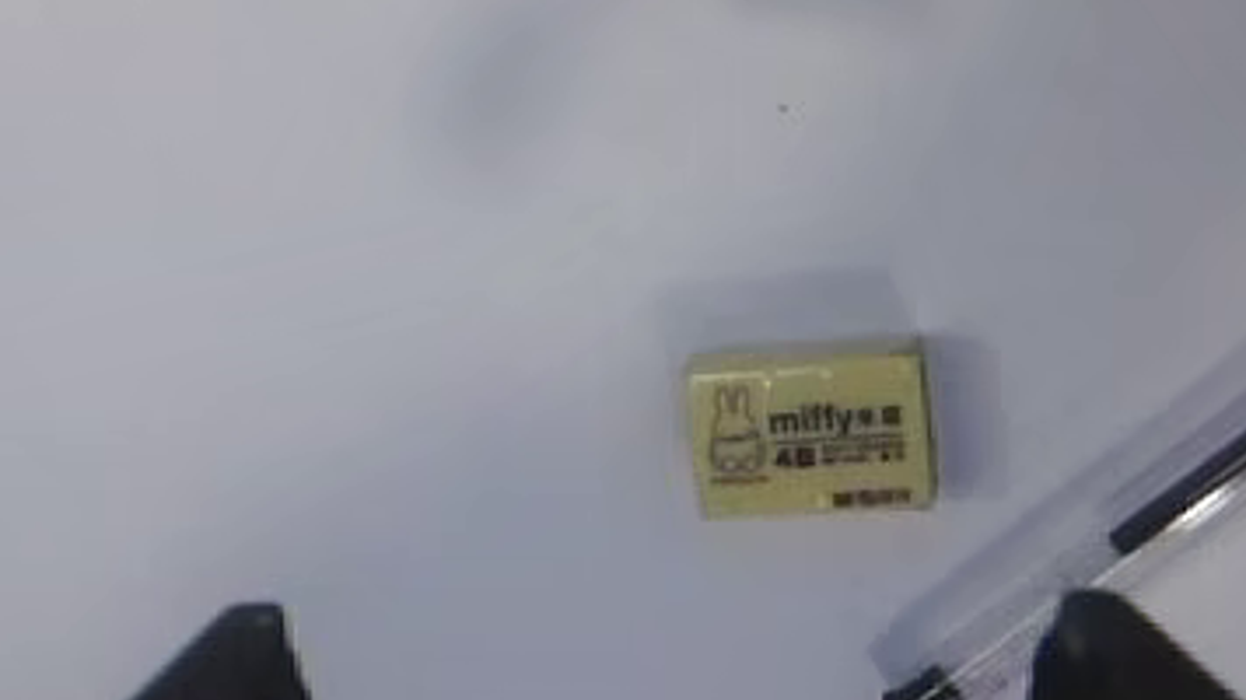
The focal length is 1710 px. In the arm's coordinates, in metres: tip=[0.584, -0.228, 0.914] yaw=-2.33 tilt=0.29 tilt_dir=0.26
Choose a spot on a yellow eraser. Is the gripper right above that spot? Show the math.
Yellow eraser: at (810, 432)
Going straight down, the gripper lands at: (857, 236)
Gap right in the picture ≈ -0.004 m
Gap up in the picture ≈ -0.025 m
Picture right, in the arm's axes = (cos(yaw), sin(yaw)) = (cos(-2.33), sin(-2.33)) = (-0.688, -0.725)
Picture up, in the arm's axes = (-sin(yaw), cos(yaw)) = (0.725, -0.688)
Move = gap right × picture right + gap up × picture up = -0.004 × (-0.688, -0.725) + (-0.025) × (0.725, -0.688) = (-0.015, 0.020) m
Goal = tip + move = (0.584, -0.228) + (-0.015, 0.020) = (0.569, -0.208) m
Distance to move = √((-0.015)² + 0.020²) = 0.025 m
Lined up (within 0.02 m)? 0.025 ≥ 0.02, so no
